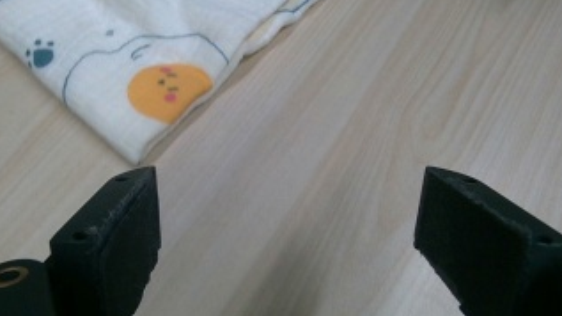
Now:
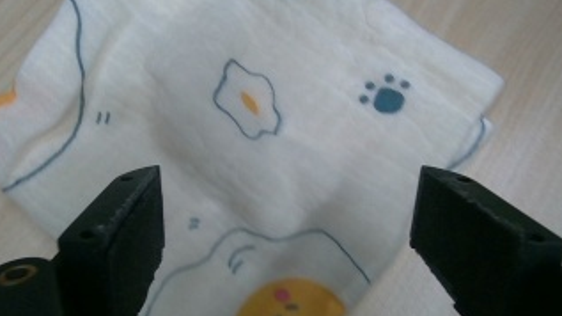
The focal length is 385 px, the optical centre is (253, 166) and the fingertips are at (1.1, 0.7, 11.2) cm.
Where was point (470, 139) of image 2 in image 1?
out of view
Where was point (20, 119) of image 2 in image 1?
out of view
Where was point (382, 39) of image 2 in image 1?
out of view
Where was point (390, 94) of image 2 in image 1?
out of view
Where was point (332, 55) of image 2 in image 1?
out of view
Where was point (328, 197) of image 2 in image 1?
[204, 17]
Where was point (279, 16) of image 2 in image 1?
out of view
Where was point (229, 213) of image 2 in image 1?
[135, 27]
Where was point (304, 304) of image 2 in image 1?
[180, 74]
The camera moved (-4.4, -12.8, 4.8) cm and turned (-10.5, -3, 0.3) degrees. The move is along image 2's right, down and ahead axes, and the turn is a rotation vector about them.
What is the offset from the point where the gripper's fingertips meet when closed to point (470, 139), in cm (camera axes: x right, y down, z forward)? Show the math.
Same point in image 1: out of view, so can't triangulate
Depth ≈ 14.5 cm
Right of the camera = (x − centre x) × depth / focal length = (470 − 253) × 14.5 / 385 = 8.2 cm
Down from the camera = (y − centre y) × depth / focal length = (139 − 166) × 14.5 / 385 = -1.0 cm
From the fingertips = (right, down, depth) − fingertips = (8.2, -1.0, 14.5) − (1.1, 0.7, 11.2) = (7.1, -1.7, 3.3) cm
Between the fingers? no
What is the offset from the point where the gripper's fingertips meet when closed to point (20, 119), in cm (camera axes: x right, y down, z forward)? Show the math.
Same point in image 1: out of view, so can't triangulate
Depth ≈ 15.1 cm
Right of the camera = (x − centre x) × depth / focal length = (20 − 253) × 15.1 / 385 = -9.1 cm
Down from the camera = (y − centre y) × depth / focal length = (119 − 166) × 15.1 / 385 = -1.8 cm
From the fingertips = (right, down, depth) − fingertips = (-9.1, -1.8, 15.1) − (1.1, 0.7, 11.2) = (-10.2, -2.5, 3.9) cm
Between the fingers? no
